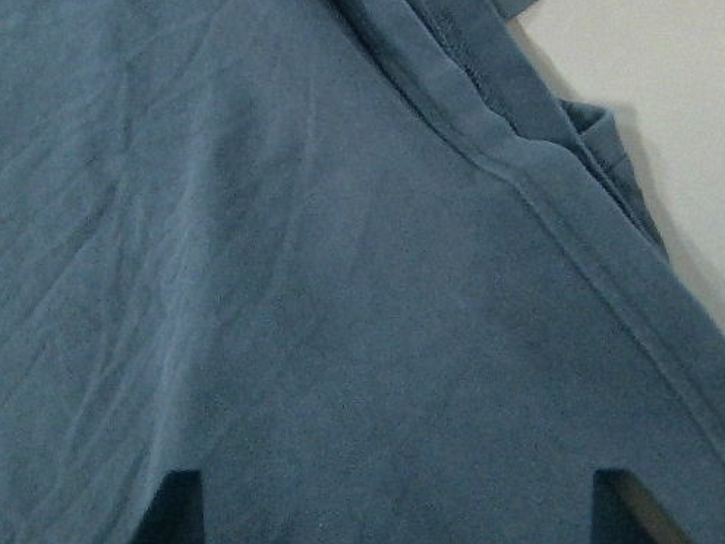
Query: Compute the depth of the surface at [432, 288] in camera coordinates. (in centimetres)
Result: 22.7 centimetres.
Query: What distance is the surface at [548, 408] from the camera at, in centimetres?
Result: 21.6 centimetres.
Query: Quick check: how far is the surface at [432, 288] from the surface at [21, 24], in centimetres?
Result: 20.9 centimetres.
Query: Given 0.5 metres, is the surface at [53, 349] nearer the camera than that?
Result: Yes.
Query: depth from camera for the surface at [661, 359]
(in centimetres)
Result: 20.8 centimetres.
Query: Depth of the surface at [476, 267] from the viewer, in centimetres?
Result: 22.7 centimetres.
